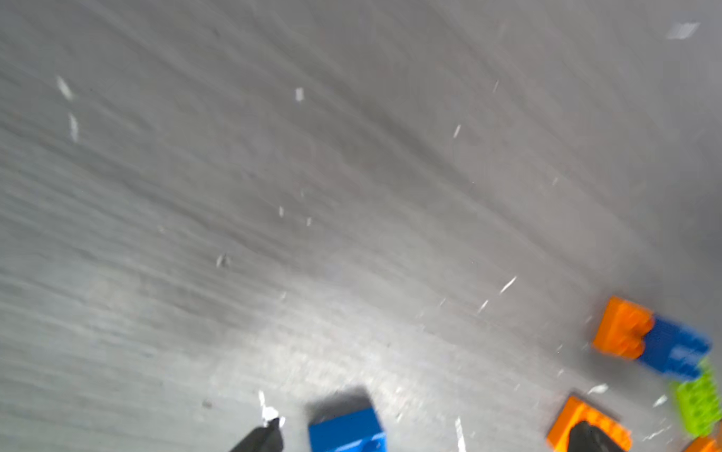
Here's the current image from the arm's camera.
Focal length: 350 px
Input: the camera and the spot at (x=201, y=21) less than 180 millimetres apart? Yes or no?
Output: yes
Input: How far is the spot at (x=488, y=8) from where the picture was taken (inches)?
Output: 6.0 inches
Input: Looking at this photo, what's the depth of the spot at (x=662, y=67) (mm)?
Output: 182 millimetres
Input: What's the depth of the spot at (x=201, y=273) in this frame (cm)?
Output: 14.0 centimetres
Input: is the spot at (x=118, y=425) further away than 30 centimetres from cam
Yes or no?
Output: no
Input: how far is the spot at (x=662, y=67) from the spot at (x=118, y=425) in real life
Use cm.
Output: 30.4 centimetres
